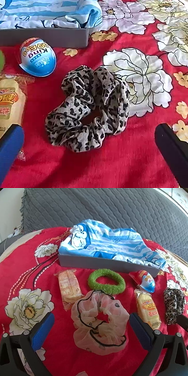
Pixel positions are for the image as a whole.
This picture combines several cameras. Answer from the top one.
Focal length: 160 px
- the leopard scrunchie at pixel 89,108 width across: 2.6 in.
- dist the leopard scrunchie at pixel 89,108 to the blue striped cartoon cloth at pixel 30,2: 12.8 in.
